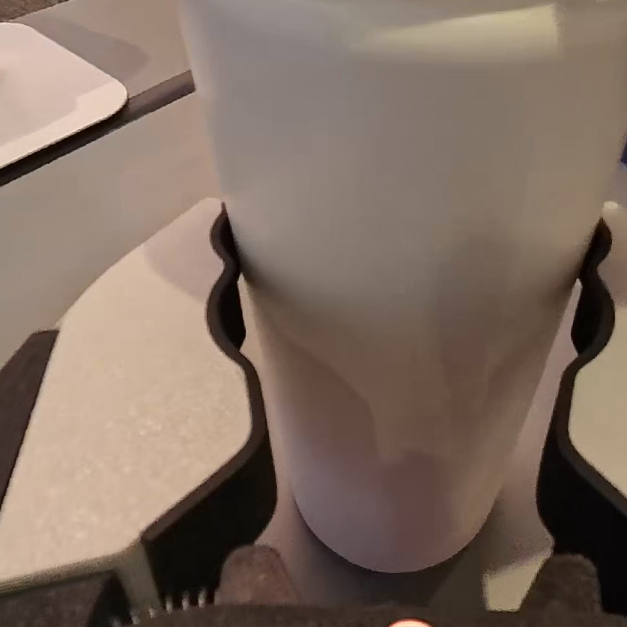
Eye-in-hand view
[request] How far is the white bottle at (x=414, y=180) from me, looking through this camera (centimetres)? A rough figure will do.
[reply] about 7 cm
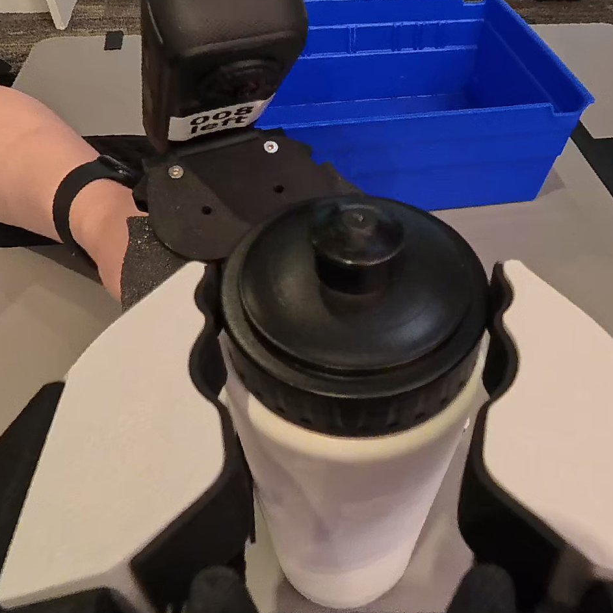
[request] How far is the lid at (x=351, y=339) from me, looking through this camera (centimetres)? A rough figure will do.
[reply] about 11 cm
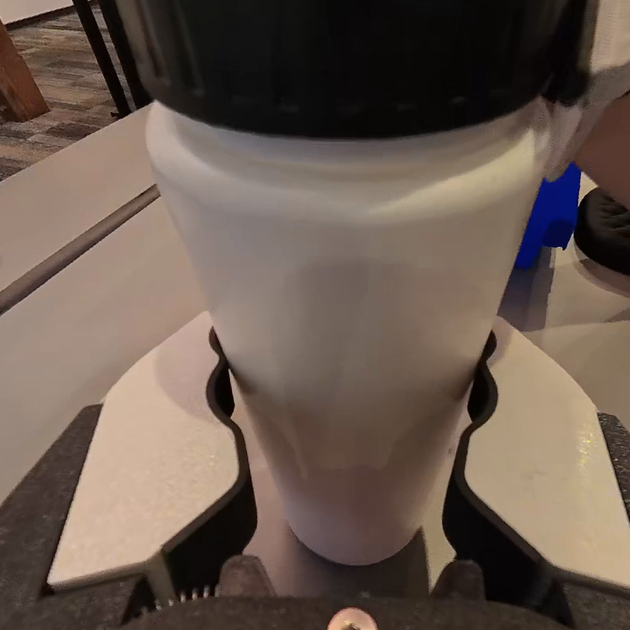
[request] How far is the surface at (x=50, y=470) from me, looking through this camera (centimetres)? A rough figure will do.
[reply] about 8 cm
